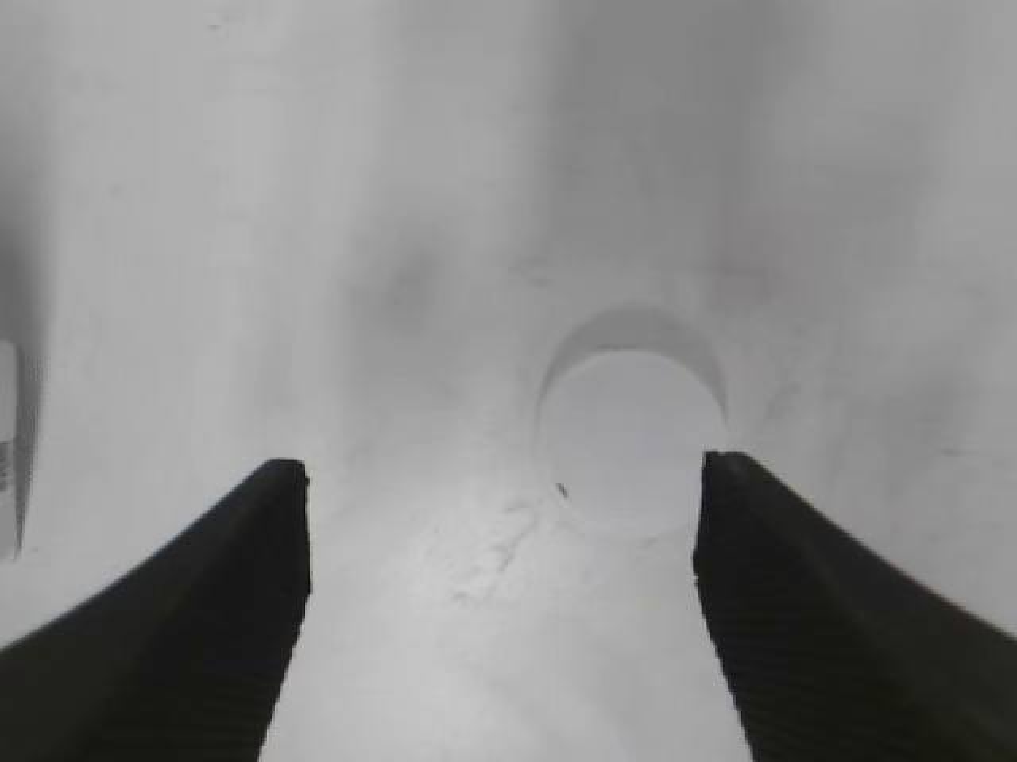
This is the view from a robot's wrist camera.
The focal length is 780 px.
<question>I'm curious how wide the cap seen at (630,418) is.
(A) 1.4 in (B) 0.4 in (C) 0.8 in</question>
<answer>(A) 1.4 in</answer>
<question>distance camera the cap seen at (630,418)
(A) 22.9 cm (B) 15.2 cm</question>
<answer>(B) 15.2 cm</answer>
